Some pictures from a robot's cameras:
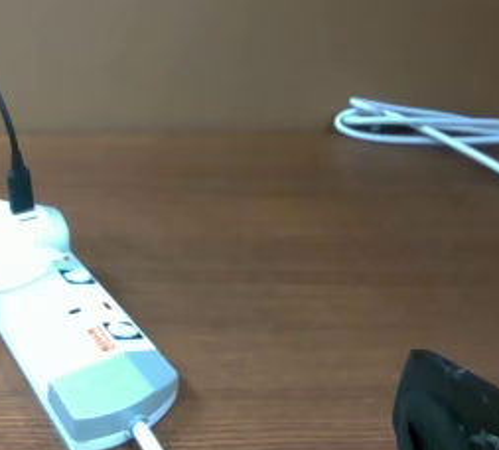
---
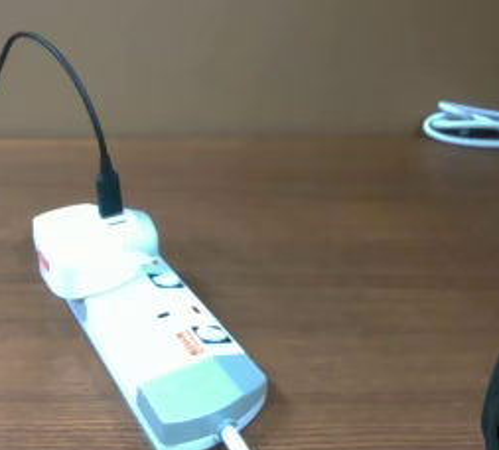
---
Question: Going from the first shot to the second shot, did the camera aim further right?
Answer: no

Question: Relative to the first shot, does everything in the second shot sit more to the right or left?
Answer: right

